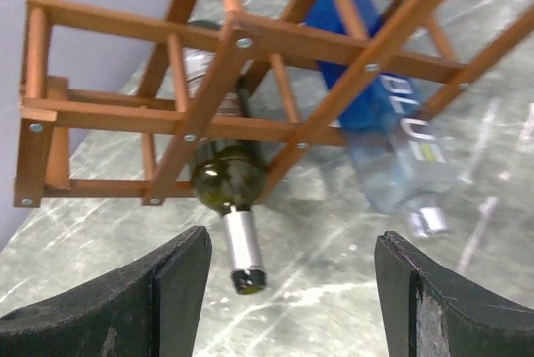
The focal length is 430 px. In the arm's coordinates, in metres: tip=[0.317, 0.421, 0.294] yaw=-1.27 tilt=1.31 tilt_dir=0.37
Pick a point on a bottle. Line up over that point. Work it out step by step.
Bottle: pixel (226, 163)
Going straight down, the gripper lands at: (383, 331)
Offset right in the picture ~ -0.120 m
Offset up in the picture ~ 0.137 m
Picture right, in the arm's axes = (cos(yaw), sin(yaw)) = (cos(-1.27), sin(-1.27)) = (0.296, -0.955)
Picture up, in the arm's axes = (-sin(yaw), cos(yaw)) = (0.955, 0.296)
Move = offset right * picture right + offset up * picture up = -0.120 * (0.296, -0.955) + 0.137 * (0.955, 0.296) = (0.095, 0.155) m
New position = tip + move = (0.317, 0.421) + (0.095, 0.155) = (0.412, 0.576) m
Length of the move = sqrt(0.095**2 + 0.155**2) = 0.182 m
Already lined up (within 0.02 m)? 0.182 >= 0.02, so no
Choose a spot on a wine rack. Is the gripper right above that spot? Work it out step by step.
Wine rack: pixel (274, 43)
Going straight down, the gripper lands at: (383, 331)
Offset right in the picture ~ -0.038 m
Offset up in the picture ~ 0.161 m
Picture right, in the arm's axes = (cos(yaw), sin(yaw)) = (cos(-1.27), sin(-1.27)) = (0.296, -0.955)
Picture up, in the arm's axes = (-sin(yaw), cos(yaw)) = (0.955, 0.296)
Move = offset right * picture right + offset up * picture up = -0.038 * (0.296, -0.955) + 0.161 * (0.955, 0.296) = (0.143, 0.084) m
New position = tip + move = (0.317, 0.421) + (0.143, 0.084) = (0.460, 0.505) m
Length of the move = sqrt(0.143**2 + 0.084**2) = 0.166 m
Lined up (within 0.02 m)? 0.166 >= 0.02, so no
